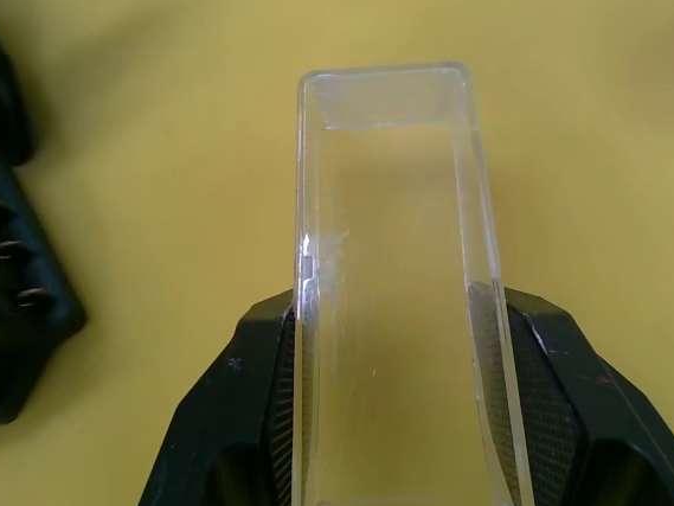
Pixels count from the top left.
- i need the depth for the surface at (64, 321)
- I'd say 11.1 cm.
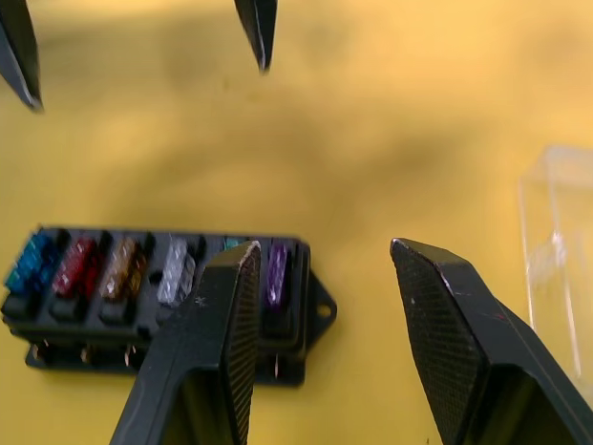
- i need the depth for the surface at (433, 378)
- I'd say 7.6 cm.
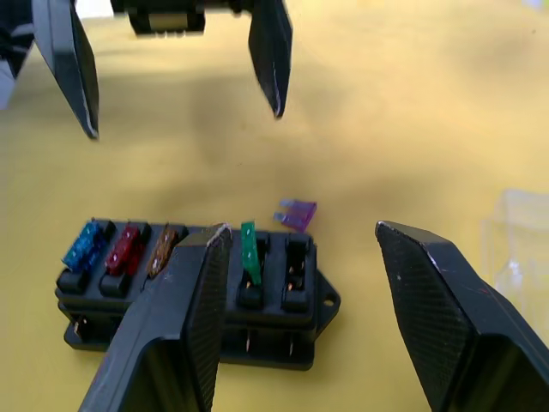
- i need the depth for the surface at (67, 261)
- I'd say 12.7 cm.
